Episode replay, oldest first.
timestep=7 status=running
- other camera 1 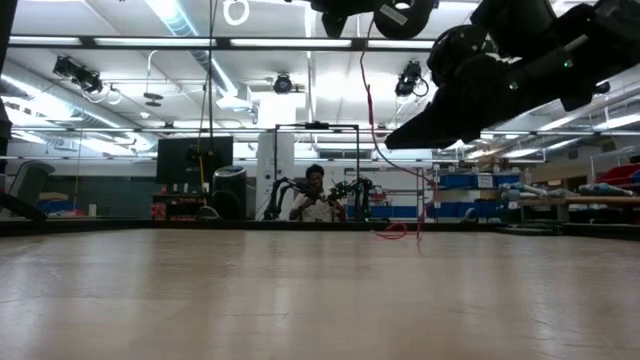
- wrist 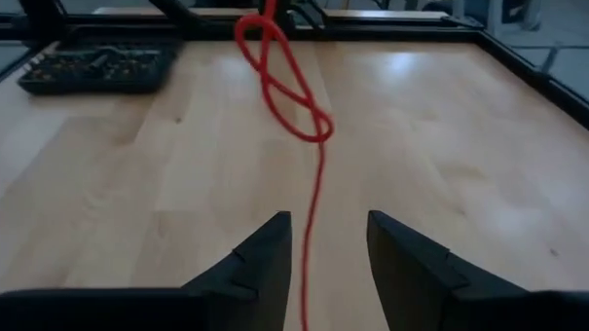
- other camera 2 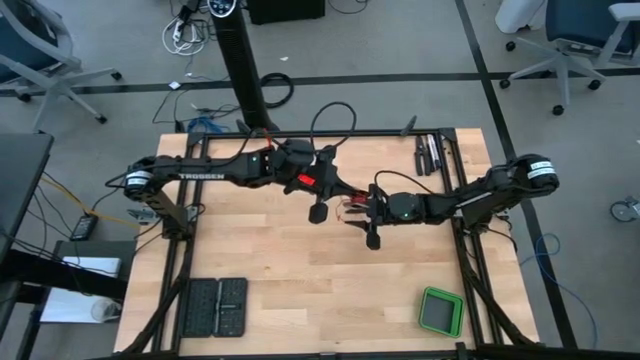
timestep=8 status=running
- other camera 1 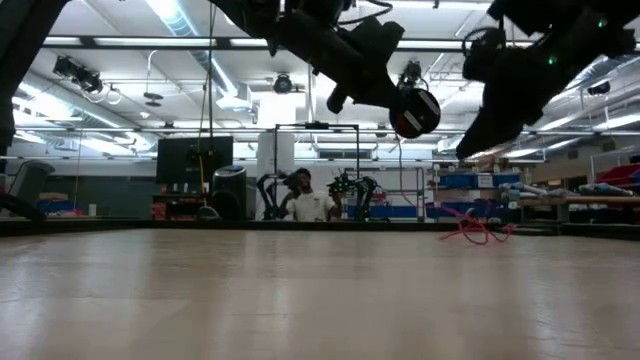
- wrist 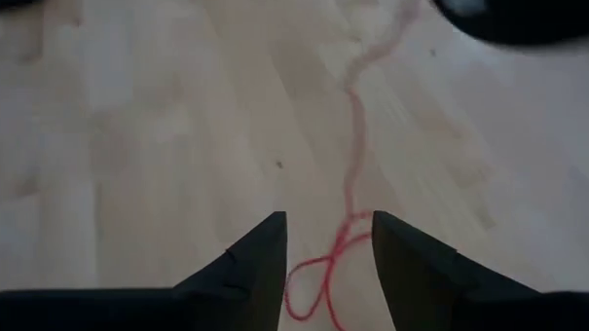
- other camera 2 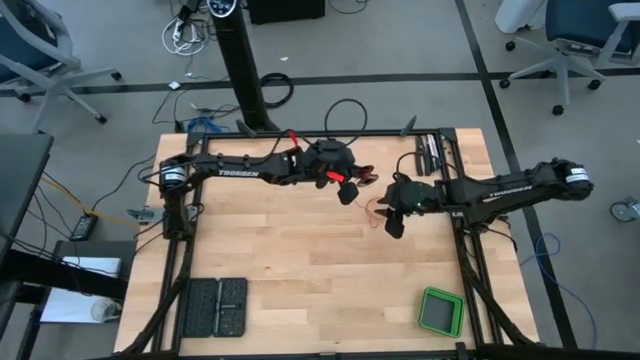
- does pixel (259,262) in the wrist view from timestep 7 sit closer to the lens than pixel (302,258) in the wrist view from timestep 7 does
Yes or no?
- Yes.
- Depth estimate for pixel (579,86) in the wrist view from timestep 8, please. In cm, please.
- Looks like 25.9 centimeters.
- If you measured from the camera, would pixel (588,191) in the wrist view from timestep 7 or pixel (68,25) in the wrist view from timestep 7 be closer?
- Pixel (588,191) in the wrist view from timestep 7 is nearer the lens.
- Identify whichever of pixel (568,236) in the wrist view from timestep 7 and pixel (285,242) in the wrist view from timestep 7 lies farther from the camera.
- Pixel (568,236) in the wrist view from timestep 7 is further.
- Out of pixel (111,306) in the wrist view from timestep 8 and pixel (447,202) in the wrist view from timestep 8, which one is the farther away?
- Pixel (447,202) in the wrist view from timestep 8 is further.
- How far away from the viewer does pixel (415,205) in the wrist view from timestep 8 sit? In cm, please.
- Roughly 22.2 centimeters from the viewpoint.
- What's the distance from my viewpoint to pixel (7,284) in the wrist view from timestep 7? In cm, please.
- Roughly 20.6 centimeters.
